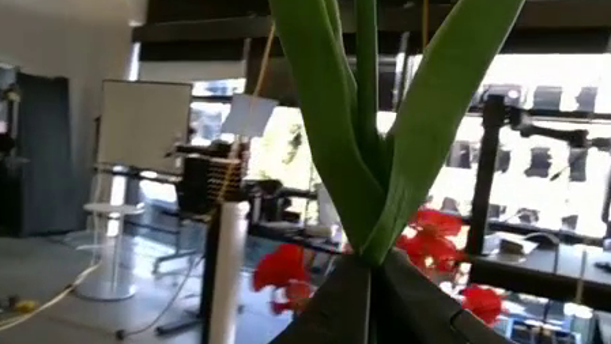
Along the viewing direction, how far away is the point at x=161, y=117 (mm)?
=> 4324 mm
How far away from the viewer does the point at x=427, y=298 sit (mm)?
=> 74 mm
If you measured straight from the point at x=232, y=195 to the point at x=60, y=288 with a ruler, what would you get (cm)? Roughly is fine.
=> 192 cm
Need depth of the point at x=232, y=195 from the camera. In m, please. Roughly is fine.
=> 2.37 m
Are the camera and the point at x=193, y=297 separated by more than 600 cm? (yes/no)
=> No
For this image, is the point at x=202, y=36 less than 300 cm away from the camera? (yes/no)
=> No
